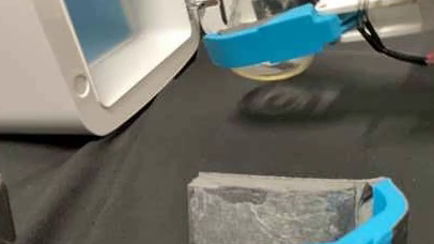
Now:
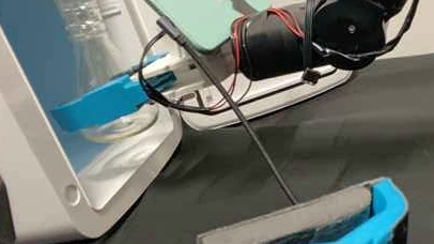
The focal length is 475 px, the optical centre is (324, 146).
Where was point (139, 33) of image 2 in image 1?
out of view
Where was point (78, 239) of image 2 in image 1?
[83, 133]
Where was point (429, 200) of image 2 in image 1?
out of view
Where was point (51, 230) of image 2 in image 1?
[56, 120]
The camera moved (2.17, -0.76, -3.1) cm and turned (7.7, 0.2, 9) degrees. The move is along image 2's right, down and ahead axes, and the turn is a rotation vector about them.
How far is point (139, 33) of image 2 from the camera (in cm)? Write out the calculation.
Match in image 1: out of view, so can't triangulate
Depth by eye ≈ 60.5 cm
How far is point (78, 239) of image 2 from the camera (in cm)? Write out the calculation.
Match in image 1: (83, 133)
Lens distortion: too large to triangulate
Depth by eye ≈ 44.4 cm
